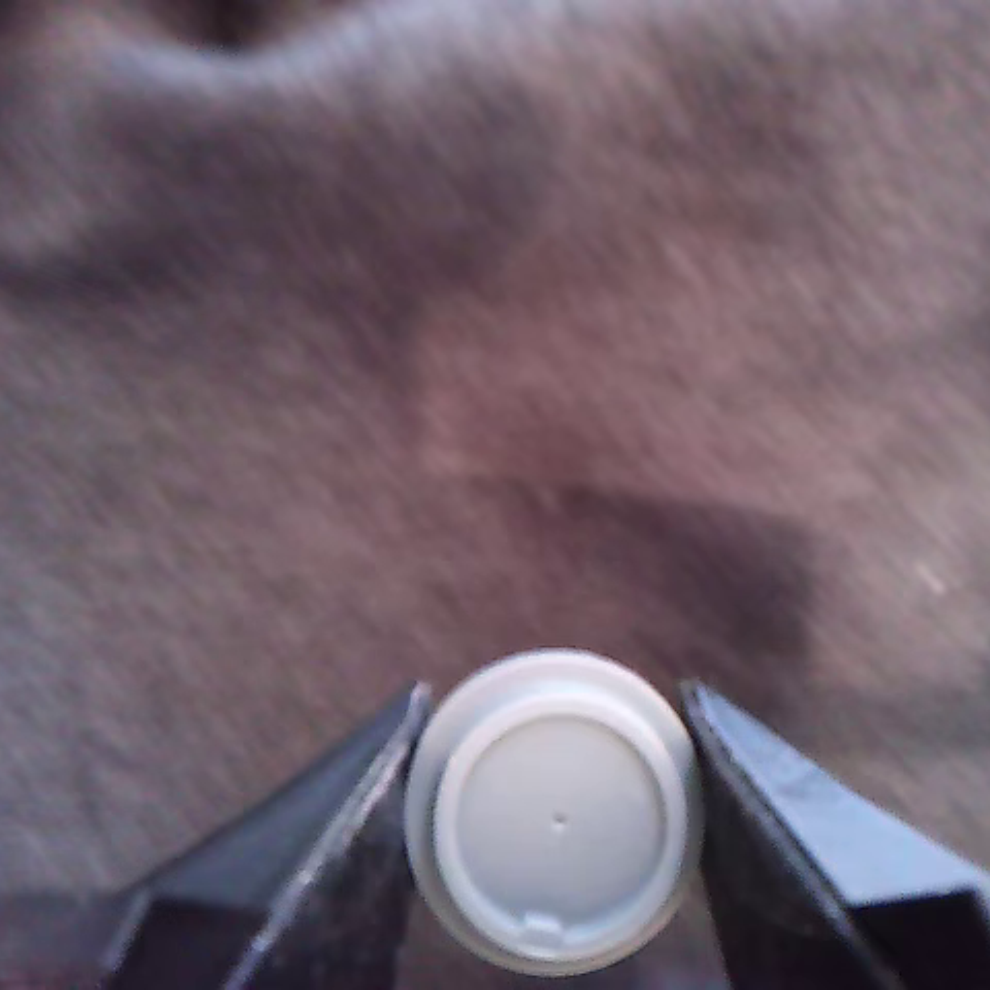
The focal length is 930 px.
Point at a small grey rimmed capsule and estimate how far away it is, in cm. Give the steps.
Pixel: (555, 815)
Opposite edges: (407, 812), (700, 812)
Apparent size = 700 - 407 = 293 px
True size ≈ 3.3 cm
Distance from the camera = focal length · true size / apparent size = 930 · 3.3 / 293 = 10.5 cm
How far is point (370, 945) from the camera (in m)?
0.10
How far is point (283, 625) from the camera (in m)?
0.14
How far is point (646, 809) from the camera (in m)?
0.10
